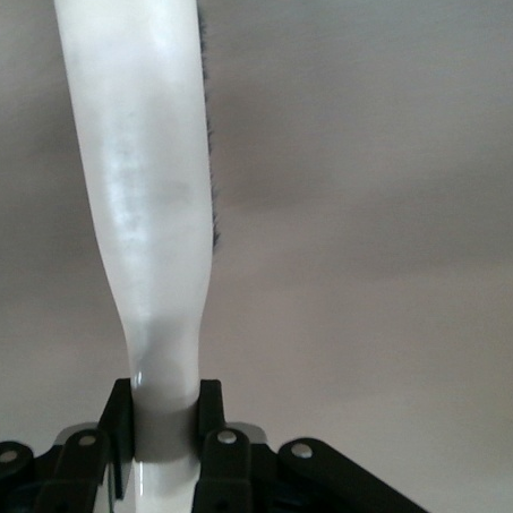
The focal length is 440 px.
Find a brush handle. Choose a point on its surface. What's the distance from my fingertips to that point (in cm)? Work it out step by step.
Where the fingertips would meet: at (167, 402), depth: about 16.4 cm
Brush handle: at (127, 20), depth: about 11.4 cm
Forward = object depth - fingertip depth = 11.4 - 16.4 = -5.0 cm
Right of the fingertips: about -0.7 cm
Down from the fingertips: about -11.8 cm
Total distance = sqrt(forward^2 + right^2 + down^2) = sqrt((-5.0)^2 + (-0.7)^2 + (-11.8)^2) = 12.8 cm
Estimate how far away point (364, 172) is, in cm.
21.5
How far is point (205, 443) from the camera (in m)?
0.114
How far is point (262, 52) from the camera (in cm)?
19.6
